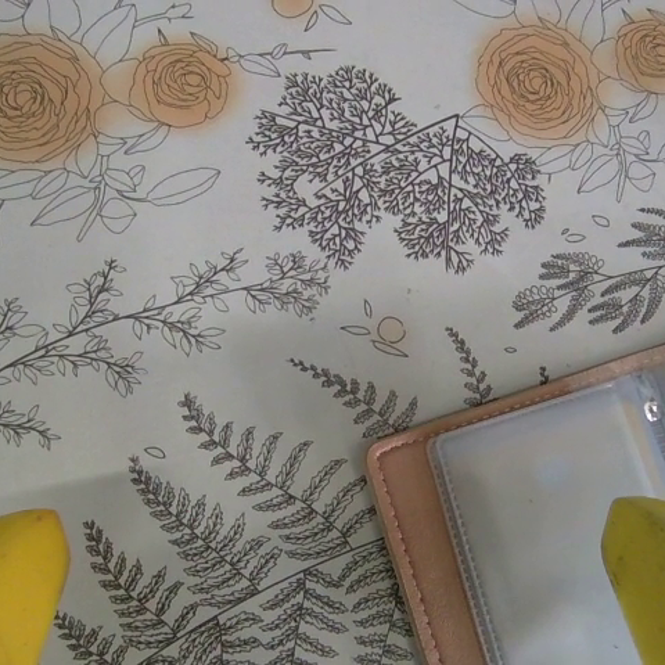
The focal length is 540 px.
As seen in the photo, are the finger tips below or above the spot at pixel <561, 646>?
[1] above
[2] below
1
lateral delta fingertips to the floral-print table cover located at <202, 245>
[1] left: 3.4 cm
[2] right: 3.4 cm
1
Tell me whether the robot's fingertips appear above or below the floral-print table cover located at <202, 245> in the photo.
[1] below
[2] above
1
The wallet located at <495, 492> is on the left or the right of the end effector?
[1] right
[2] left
1
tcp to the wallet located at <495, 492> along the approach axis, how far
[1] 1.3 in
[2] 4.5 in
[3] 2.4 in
1
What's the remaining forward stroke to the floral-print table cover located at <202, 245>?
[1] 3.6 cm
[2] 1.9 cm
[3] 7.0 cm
3
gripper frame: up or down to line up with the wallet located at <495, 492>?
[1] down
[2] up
1
